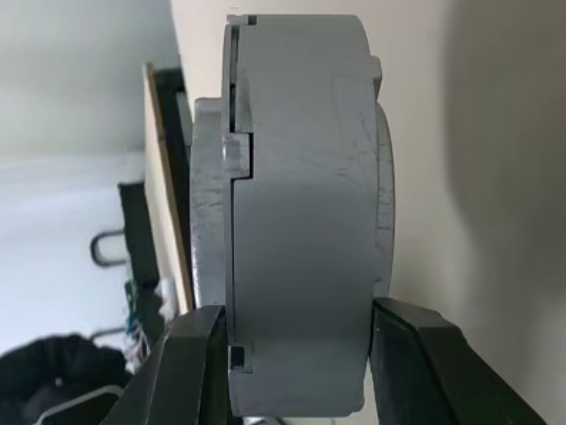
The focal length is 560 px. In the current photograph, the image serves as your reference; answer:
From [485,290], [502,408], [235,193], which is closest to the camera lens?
[502,408]

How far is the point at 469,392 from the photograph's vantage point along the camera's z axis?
2.75 inches

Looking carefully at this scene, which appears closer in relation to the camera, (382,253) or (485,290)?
(382,253)

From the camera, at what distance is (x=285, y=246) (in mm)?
93

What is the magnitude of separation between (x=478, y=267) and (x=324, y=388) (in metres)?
0.086

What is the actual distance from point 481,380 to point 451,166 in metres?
0.113

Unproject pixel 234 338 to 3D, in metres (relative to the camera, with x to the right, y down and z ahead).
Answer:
(-0.009, 0.022, 0.097)

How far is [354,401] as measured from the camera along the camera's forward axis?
102 mm

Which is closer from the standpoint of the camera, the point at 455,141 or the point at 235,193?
the point at 235,193

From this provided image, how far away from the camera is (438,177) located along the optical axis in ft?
0.601

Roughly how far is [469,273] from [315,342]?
93 millimetres

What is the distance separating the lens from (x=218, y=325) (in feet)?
0.288

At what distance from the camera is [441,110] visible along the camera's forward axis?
177 mm

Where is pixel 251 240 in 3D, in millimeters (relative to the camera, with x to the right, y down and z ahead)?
(-5, 5, 93)

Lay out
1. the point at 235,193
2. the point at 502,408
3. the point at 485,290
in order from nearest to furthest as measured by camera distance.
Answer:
the point at 502,408 < the point at 235,193 < the point at 485,290

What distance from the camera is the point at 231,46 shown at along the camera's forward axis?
10.5 cm

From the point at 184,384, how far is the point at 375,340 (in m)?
0.039

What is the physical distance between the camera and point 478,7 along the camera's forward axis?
0.157 m

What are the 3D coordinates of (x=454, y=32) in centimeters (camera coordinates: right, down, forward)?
(4.8, -5.0, 16.8)

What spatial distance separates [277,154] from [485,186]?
3.52 inches

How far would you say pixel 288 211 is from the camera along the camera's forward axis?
0.093m

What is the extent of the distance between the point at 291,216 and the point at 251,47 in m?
0.033
